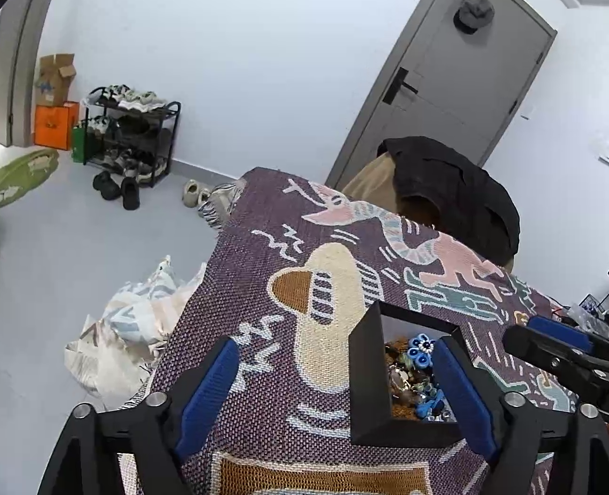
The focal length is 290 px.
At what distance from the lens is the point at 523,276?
1.07 m

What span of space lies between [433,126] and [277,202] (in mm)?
1501

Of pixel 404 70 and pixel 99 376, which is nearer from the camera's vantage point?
pixel 99 376

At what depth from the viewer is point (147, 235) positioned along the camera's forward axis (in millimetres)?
1290

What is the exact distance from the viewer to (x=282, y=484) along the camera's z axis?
14.6 cm

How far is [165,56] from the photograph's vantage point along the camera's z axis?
132.0cm

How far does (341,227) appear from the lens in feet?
1.47

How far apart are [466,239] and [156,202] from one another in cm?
152.5

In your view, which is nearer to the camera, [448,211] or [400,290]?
[400,290]

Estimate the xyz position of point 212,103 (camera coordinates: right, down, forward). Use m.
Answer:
(-0.562, -0.851, 1.513)

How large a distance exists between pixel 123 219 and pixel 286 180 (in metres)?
1.24

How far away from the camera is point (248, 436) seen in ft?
0.56

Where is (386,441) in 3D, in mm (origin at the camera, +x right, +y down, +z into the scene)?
(61, 151, 182)

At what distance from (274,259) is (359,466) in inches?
9.15

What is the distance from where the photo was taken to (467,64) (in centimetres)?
124.5

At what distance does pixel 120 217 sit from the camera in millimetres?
1304

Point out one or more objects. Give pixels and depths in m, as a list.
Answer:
- box [367, 376]: 0.212 m

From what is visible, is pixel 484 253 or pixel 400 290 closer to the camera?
pixel 400 290
